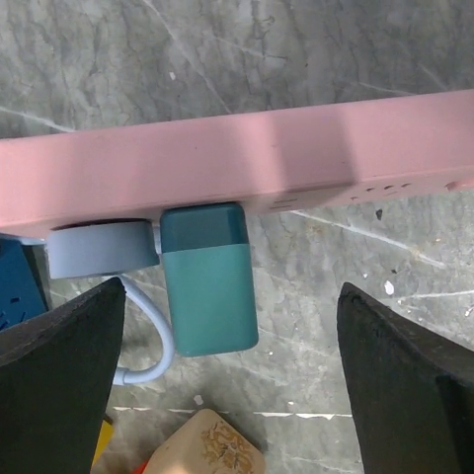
If a divider is placed between the pink power strip and the teal plug, on which side of it in the image does the teal plug end up, left or right?
A. right B. left
-> B. left
If you counted objects on each side of the photo's vertical midline, which side's count, left or right, would leave out the pink power strip?
A. right B. left
-> B. left
